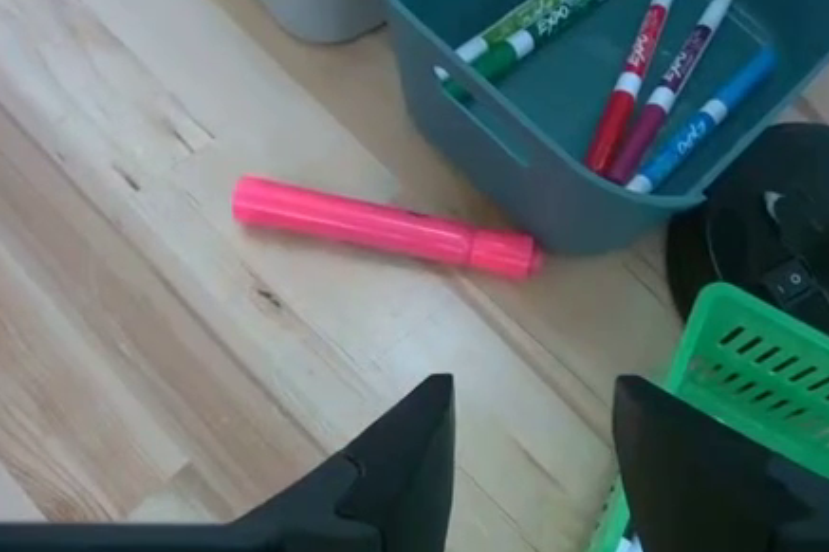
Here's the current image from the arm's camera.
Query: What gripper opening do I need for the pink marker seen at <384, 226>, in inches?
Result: Just about 0.7 inches.
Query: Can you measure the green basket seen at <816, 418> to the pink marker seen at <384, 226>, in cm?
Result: 18.1 centimetres
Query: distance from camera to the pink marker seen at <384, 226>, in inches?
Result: About 9.3 inches from the camera.
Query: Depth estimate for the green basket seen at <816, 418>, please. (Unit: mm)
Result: The camera is 233 millimetres from the green basket seen at <816, 418>.
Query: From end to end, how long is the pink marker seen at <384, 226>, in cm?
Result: Around 12.0 centimetres, longest side.
